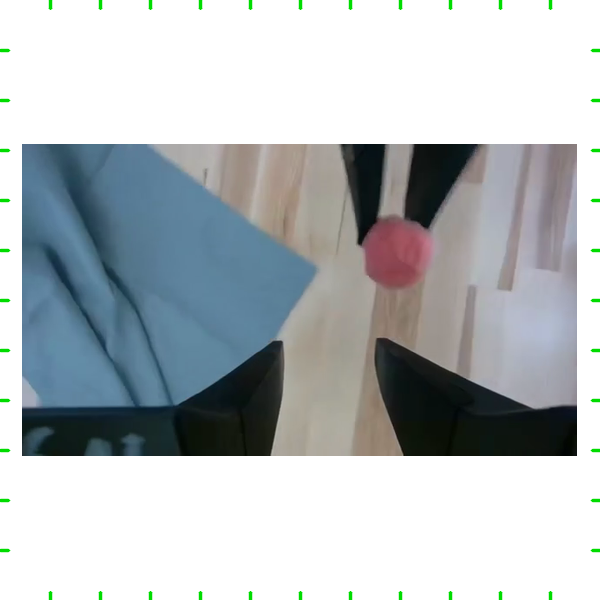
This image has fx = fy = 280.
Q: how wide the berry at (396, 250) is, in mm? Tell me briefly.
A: About 26 millimeters.
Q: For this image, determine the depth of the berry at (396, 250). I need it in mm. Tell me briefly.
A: I'd say 105 millimeters.
